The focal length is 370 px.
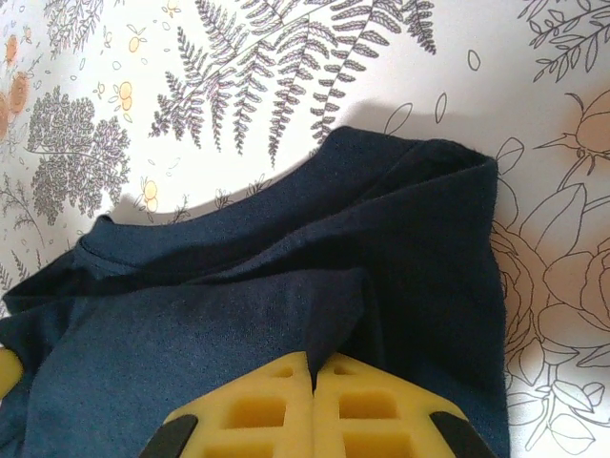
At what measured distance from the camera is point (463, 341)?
3.95 inches

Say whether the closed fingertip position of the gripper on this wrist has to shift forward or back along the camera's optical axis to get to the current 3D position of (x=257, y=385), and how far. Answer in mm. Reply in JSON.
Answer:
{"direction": "back", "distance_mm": 20}

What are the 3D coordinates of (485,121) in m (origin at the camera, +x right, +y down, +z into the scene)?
(0.050, -0.030, 0.104)

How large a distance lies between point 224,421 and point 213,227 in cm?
10.2

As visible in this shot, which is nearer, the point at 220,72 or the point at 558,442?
the point at 558,442

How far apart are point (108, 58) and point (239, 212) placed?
13.8 cm

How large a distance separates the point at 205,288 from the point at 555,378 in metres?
0.12

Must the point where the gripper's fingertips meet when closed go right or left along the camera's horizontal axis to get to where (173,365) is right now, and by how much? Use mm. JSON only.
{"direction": "left", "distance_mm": 49}

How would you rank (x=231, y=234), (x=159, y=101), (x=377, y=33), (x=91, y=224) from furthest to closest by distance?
(x=91, y=224)
(x=159, y=101)
(x=231, y=234)
(x=377, y=33)

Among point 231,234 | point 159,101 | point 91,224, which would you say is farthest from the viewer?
point 91,224

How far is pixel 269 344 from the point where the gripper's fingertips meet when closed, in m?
0.02

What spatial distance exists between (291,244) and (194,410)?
0.214ft

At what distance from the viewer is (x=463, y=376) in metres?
0.10

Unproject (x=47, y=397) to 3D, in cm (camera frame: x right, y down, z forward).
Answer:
(-11.7, 7.5, 16.5)

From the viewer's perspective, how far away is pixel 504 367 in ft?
0.33

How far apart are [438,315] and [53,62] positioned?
28.4 centimetres

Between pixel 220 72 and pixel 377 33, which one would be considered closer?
pixel 377 33

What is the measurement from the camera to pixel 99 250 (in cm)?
19.7

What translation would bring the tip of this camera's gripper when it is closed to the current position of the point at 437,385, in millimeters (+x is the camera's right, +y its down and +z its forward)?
(35, 8, 10)

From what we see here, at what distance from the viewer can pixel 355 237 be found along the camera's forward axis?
0.11 meters

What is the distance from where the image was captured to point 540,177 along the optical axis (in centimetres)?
9.7

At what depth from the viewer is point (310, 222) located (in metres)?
0.13

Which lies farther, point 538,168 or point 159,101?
point 159,101

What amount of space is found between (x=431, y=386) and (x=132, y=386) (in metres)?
0.11

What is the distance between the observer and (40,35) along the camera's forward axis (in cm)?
25.6

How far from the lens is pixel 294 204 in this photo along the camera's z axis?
13.5 centimetres

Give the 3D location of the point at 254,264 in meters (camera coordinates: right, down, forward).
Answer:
(-0.019, 0.013, 0.133)
